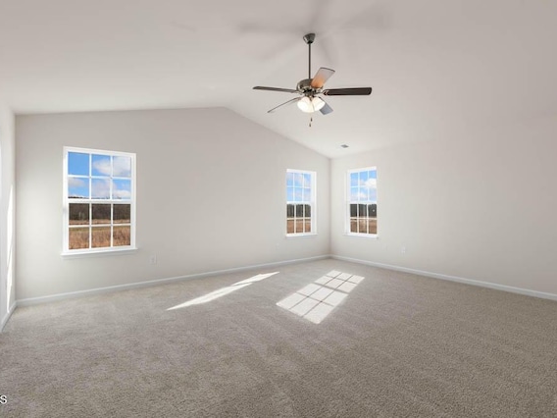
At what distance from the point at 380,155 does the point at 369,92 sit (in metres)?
3.61

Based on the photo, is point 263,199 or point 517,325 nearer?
point 517,325

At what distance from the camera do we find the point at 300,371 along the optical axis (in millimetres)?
2377

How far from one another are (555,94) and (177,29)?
4.31 metres

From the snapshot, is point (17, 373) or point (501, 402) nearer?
point (501, 402)

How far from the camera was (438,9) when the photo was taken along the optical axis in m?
2.66

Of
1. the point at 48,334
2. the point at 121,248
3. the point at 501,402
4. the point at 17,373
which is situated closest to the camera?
the point at 501,402

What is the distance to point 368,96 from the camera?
442 centimetres

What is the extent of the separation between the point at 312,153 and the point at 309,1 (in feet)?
15.1

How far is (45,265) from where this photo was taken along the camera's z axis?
4241 mm

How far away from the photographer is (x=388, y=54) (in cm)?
342

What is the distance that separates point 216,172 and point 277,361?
12.7 ft

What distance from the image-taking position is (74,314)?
3738 mm

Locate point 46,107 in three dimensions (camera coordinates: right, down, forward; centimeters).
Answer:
(-290, -127, 398)

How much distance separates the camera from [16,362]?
2595 millimetres

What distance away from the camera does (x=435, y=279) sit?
5375 mm

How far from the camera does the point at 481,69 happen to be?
11.2 feet

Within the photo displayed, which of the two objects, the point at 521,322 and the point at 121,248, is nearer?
the point at 521,322

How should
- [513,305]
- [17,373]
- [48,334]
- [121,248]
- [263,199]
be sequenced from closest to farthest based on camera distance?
[17,373] → [48,334] → [513,305] → [121,248] → [263,199]

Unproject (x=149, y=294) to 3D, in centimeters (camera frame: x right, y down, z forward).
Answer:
(-184, 123, 452)

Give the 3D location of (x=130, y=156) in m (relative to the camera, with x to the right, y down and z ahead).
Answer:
(-2.30, -0.82, 4.92)

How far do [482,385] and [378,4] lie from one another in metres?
3.12

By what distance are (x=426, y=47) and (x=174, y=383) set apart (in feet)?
12.6
